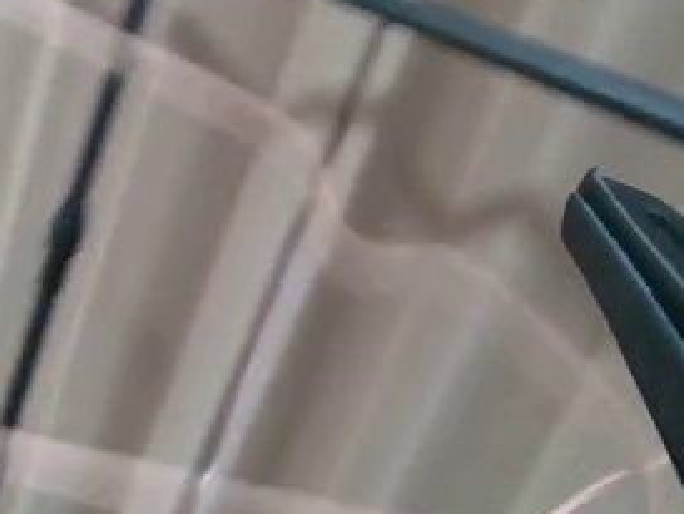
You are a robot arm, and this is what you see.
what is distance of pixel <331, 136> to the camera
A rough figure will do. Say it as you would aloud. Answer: Seven hundred seventy-seven millimetres
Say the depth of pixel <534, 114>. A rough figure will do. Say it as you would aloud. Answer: Seven hundred millimetres
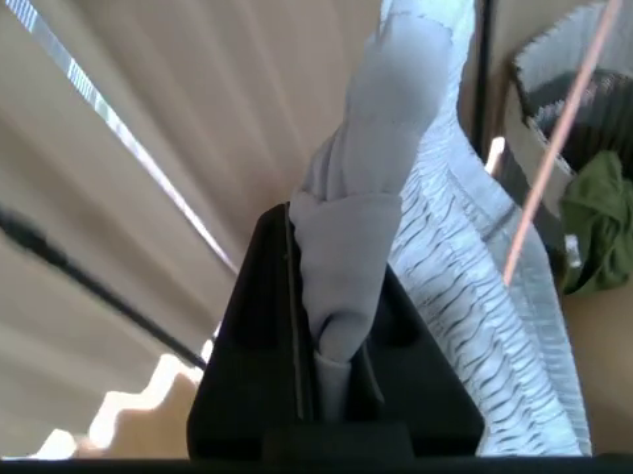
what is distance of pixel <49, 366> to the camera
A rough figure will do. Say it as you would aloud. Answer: Nine hundred sixty-five millimetres
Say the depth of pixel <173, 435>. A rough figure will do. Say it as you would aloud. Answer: One thousand two hundred seven millimetres
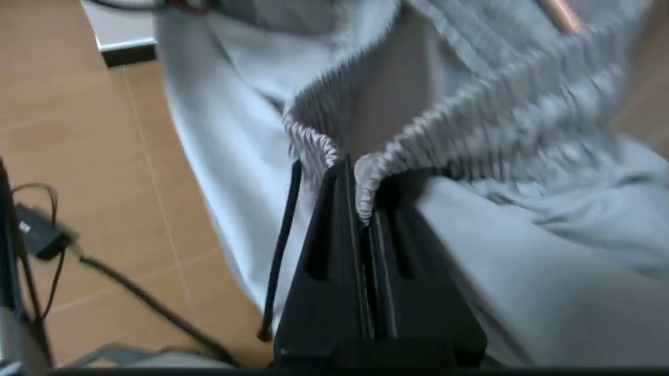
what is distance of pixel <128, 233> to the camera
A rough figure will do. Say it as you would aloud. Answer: One thousand one hundred fourteen millimetres
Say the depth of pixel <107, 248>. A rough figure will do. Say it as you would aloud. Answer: One thousand eighty-three millimetres
